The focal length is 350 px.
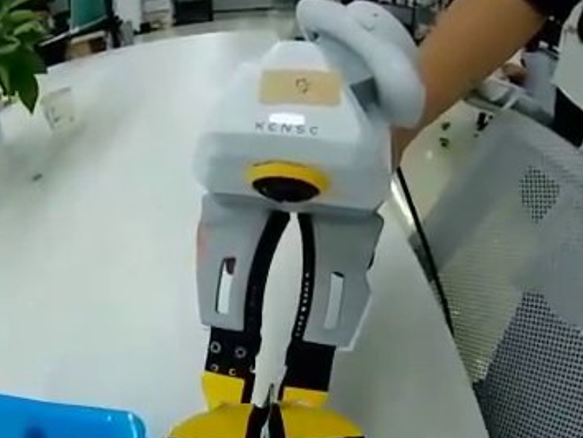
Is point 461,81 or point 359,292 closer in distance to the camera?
point 359,292

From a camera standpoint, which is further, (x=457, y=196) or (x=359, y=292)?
(x=457, y=196)

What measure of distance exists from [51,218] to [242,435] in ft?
1.314

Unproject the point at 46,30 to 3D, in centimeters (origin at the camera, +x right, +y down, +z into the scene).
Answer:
(-37.0, -30.9, 38.6)

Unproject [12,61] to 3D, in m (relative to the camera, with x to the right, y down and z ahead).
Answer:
(-0.364, -0.224, 0.319)

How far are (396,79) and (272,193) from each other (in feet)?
0.192

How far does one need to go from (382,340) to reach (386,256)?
0.093 meters

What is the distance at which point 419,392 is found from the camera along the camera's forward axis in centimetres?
21.2

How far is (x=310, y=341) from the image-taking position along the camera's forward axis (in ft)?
0.491

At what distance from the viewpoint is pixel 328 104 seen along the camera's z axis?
10.5 centimetres

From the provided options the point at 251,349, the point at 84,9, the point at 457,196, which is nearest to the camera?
the point at 251,349

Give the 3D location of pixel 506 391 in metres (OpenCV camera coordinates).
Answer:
(0.191, 0.143, 0.234)

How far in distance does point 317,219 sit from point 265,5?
21.163ft

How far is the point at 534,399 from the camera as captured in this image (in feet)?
0.670

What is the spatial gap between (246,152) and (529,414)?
29.1 cm

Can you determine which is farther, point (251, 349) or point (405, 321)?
point (405, 321)

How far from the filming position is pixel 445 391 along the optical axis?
212 mm

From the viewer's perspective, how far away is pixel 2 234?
0.333m

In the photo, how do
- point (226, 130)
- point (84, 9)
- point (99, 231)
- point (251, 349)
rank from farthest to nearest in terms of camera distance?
1. point (84, 9)
2. point (99, 231)
3. point (251, 349)
4. point (226, 130)

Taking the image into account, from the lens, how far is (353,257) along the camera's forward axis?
0.158 m

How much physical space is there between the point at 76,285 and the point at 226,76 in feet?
2.142

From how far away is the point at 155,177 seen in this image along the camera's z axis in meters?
0.425

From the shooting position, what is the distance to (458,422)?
0.192m
